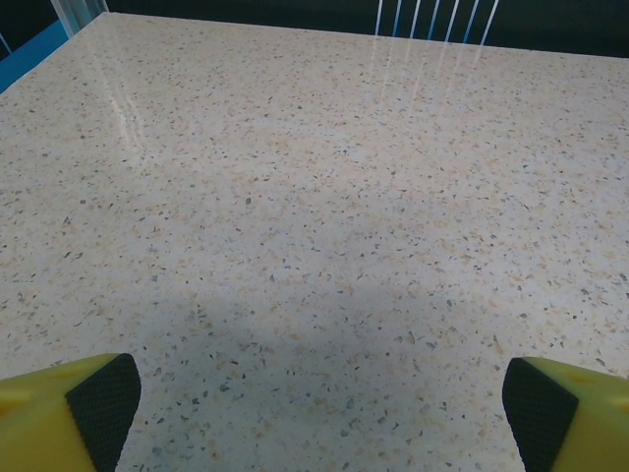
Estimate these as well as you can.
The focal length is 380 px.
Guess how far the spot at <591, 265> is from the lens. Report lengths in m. From the lens, the spot at <591, 265> is about 0.211 m away.
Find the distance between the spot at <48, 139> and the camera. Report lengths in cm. The range from the camera to the spot at <48, 139> is 27.2 cm.
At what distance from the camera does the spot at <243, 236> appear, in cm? The distance between the lens and the spot at <243, 236> is 21.9 cm.
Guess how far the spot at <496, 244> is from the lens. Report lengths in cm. Seen from the camera, the spot at <496, 244> lies at a depth of 22.0 cm.
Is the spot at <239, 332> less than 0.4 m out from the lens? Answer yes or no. Yes.
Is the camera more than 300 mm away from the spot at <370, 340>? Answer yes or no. No.
